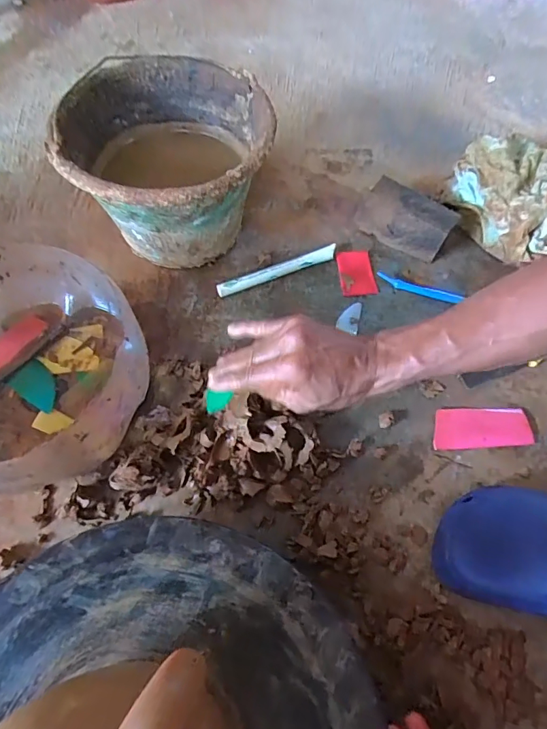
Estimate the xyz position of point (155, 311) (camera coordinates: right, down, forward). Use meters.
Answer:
(-0.153, -0.068, 0.586)

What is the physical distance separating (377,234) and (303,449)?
1.106ft

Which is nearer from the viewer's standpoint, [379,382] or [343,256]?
[379,382]

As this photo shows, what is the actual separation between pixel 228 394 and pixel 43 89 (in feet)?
2.567

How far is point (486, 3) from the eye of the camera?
0.970 meters

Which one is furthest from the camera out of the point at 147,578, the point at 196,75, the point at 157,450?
the point at 196,75

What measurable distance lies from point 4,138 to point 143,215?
0.457 metres

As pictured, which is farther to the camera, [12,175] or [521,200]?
[12,175]

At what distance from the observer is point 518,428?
512 mm

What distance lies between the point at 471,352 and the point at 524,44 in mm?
862

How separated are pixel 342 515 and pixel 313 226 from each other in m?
0.404

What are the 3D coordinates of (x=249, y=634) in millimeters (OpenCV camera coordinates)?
(-18, 204, 343)

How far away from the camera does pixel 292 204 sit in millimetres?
683

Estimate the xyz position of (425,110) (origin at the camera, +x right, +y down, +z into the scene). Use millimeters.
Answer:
(267, -446, 796)

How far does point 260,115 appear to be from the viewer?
21.19 inches

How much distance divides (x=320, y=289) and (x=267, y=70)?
50.0cm

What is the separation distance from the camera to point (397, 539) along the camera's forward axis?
458 millimetres

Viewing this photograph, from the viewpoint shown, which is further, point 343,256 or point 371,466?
point 343,256

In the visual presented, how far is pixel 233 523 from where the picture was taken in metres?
0.465

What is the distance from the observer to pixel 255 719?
32.0cm

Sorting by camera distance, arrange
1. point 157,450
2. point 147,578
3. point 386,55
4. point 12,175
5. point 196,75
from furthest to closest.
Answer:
1. point 386,55
2. point 12,175
3. point 196,75
4. point 157,450
5. point 147,578

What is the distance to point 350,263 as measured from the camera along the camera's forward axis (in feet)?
2.039

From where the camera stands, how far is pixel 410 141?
0.765 m
